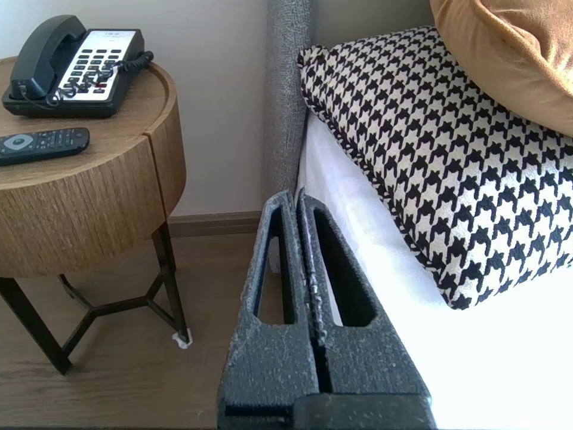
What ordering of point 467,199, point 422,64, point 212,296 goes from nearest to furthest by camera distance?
1. point 467,199
2. point 422,64
3. point 212,296

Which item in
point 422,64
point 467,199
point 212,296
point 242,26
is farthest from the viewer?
point 212,296

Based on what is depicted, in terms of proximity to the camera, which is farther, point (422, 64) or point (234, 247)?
point (234, 247)

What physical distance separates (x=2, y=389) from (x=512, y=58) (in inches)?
42.25

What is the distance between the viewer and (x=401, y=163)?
0.342m

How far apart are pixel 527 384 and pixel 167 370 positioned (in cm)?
74.9

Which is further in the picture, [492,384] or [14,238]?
[14,238]

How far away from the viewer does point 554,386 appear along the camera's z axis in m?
0.311

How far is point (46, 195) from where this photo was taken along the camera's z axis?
0.411 metres

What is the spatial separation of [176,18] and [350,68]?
0.462 m

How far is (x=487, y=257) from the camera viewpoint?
0.279 metres

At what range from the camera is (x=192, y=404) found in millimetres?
810

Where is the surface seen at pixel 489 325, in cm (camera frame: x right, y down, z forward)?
(17.0, 9.3, 33.5)

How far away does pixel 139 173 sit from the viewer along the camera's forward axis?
48.6cm

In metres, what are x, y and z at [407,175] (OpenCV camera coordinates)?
(0.102, -0.033, 0.335)

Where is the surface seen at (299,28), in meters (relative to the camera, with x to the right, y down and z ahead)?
(0.015, -0.237, 0.491)

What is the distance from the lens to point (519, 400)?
11.93 inches

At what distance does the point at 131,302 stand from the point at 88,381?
0.639 feet

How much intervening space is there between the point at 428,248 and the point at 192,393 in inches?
28.04

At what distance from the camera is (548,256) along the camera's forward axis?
0.290m

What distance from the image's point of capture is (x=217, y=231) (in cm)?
113.5

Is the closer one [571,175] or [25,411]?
[571,175]
